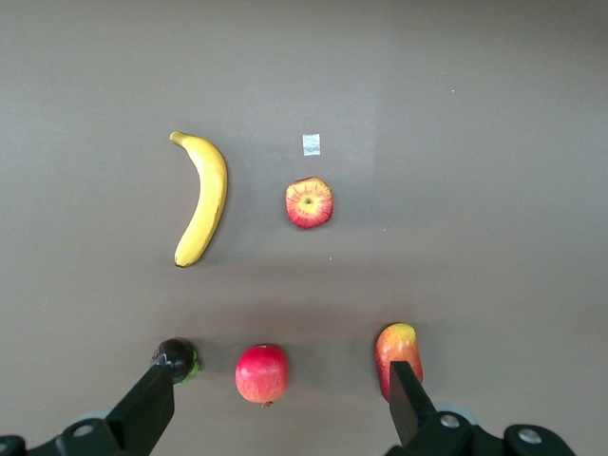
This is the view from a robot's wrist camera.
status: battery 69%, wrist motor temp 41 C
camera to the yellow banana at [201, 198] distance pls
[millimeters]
508mm
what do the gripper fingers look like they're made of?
black plastic, probably
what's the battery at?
The battery is at 69%.
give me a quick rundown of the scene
Several pieces of fruit or produce are spread out on a plain grey surface, with a small pale square near the upper middle. Two black gripper fingers reach in from the bottom left and bottom right corners.
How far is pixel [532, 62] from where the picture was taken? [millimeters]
517mm
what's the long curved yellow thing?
It's a banana.
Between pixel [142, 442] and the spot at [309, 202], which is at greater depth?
the spot at [309, 202]
